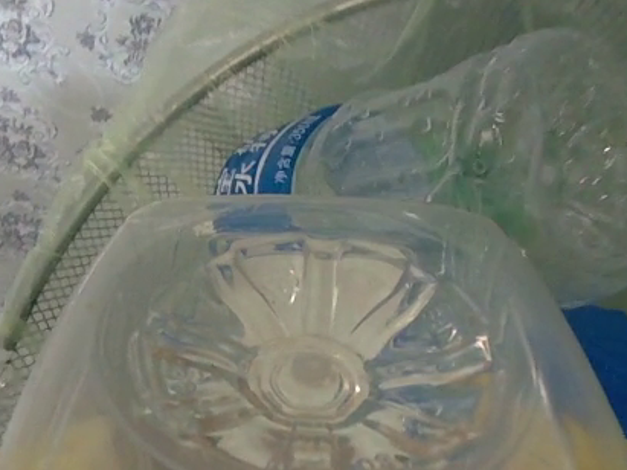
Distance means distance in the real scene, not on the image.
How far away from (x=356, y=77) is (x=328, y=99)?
14 millimetres

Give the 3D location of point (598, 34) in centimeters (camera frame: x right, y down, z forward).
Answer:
(9.0, -6.3, 18.6)

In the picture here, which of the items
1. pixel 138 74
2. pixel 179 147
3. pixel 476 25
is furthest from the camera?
pixel 138 74

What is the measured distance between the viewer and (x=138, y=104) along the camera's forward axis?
0.22 metres

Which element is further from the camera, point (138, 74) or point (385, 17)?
point (138, 74)

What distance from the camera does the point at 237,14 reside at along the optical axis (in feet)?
0.71

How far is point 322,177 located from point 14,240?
1.198 ft

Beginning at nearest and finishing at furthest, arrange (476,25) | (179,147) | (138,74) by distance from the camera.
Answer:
(476,25)
(179,147)
(138,74)

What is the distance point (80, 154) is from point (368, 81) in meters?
0.26

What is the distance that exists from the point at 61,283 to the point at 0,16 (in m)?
0.20

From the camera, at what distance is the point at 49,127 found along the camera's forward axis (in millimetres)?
386

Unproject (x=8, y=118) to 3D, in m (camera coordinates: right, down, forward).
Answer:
(-0.196, -0.075, 0.373)

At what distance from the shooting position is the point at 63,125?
388 mm

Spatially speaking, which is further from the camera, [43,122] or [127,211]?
[43,122]

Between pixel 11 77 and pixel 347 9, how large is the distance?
24.6 cm

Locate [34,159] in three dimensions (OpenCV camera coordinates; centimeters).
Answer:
(-19.2, -5.2, 40.1)

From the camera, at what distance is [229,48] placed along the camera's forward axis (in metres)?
0.21

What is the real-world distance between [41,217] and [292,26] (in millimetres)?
308

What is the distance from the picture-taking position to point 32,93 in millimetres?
366

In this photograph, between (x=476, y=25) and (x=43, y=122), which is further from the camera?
(x=43, y=122)

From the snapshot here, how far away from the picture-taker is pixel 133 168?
215 millimetres

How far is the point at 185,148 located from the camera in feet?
0.73

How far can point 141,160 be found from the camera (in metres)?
0.22
